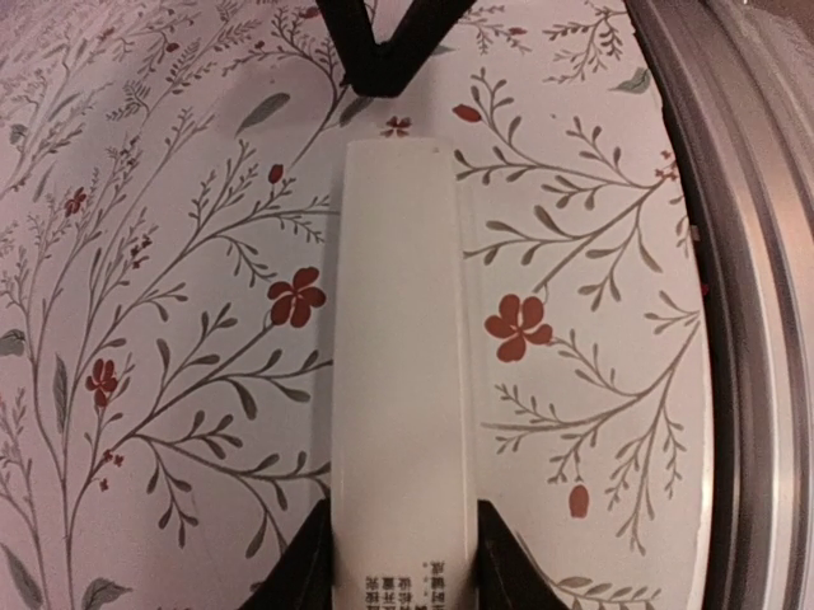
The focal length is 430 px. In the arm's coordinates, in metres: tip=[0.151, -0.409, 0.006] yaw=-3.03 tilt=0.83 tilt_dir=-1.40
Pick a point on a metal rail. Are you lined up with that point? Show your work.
Metal rail: pixel (744, 318)
Going straight down, the gripper lands at: (404, 518)
Offset right in the image ≈ 0.109 m
Offset up in the image ≈ 0.048 m
Image right, in the arm's axes = (cos(yaw), sin(yaw)) = (cos(-3.03), sin(-3.03)) = (-0.994, -0.111)
Image up, in the arm's axes = (-sin(yaw), cos(yaw)) = (0.111, -0.994)
Move = offset right × image right + offset up × image up = 0.109 × (-0.994, -0.111) + 0.048 × (0.111, -0.994) = (-0.103, -0.060) m
Goal = tip + move = (0.151, -0.409) + (-0.103, -0.060) = (0.048, -0.469) m
Distance to move = √((-0.103)² + (-0.060)²) = 0.119 m
Lined up (within 0.02 m)? 0.119 ≥ 0.02, so no
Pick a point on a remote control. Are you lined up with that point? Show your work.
Remote control: pixel (401, 356)
Going straight down, the gripper lands at: (404, 518)
Offset right in the image ≈ 0.001 m
Offset up in the image ≈ 0.035 m
Image right, in the arm's axes = (cos(yaw), sin(yaw)) = (cos(-3.03), sin(-3.03)) = (-0.994, -0.111)
Image up, in the arm's axes = (-sin(yaw), cos(yaw)) = (0.111, -0.994)
Move = offset right × image right + offset up × image up = 0.001 × (-0.994, -0.111) + 0.035 × (0.111, -0.994) = (0.003, -0.035) m
Goal = tip + move = (0.151, -0.409) + (0.003, -0.035) = (0.154, -0.444) m
Distance to move = √(0.003² + (-0.035)²) = 0.035 m
Lined up (within 0.02 m)? 0.035 ≥ 0.02, so no
